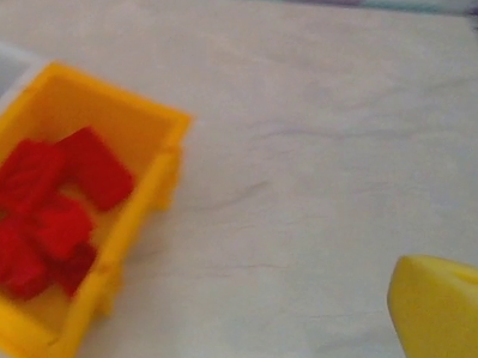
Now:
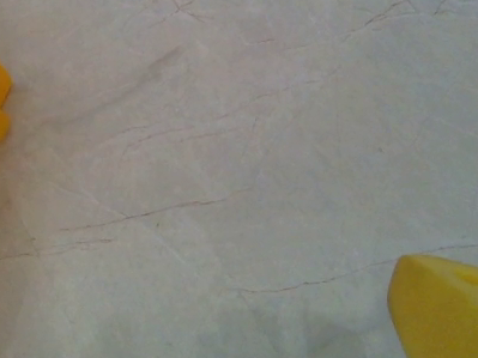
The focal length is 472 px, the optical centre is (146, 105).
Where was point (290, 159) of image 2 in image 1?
[321, 252]
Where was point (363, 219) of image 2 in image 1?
[356, 289]
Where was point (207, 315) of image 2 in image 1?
[276, 321]
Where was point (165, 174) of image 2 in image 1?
[256, 247]
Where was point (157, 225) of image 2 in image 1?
[251, 272]
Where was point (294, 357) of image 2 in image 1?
[318, 348]
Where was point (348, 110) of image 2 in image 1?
[352, 233]
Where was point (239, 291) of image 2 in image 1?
[292, 312]
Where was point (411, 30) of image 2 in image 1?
[387, 199]
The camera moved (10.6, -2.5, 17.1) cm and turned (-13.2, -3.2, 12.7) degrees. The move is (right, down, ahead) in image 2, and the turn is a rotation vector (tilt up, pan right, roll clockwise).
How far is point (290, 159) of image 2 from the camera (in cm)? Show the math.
Same point in image 1: (321, 252)
Lens distortion: small
Without the rotation = (321, 252) rotated by (13.2, 3.2, -12.7) degrees = (361, 98)
Disparity in x = 361 - 290 = 71 px
Pixels from centre = 361 - 146 = 215 px
Depth = (focal length * move right - pixels from centre * move ahead) / disparity = (472 * 10.6 - 215 * 17.1) / 71 = (5003.2 - 3676.5) / 71 = 1326.7 / 71 = 18.7 cm
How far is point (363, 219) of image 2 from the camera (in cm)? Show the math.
Same point in image 1: (356, 289)
Lens distortion: small
Without the rotation = (356, 289) rotated by (13.2, 3.2, -12.7) degrees = (400, 125)
Disparity in y = 125 - 219 = -94 px
Pixels from centre = 125 - 105 = 20 px
Depth = (focal length * move down - pixels from centre * move ahead) / disparity = (472 * (-2.5) - 20 * 17.1) / (-94) = (-1180 - 342) / (-94) = -1522 / (-94) = 16.2 cm
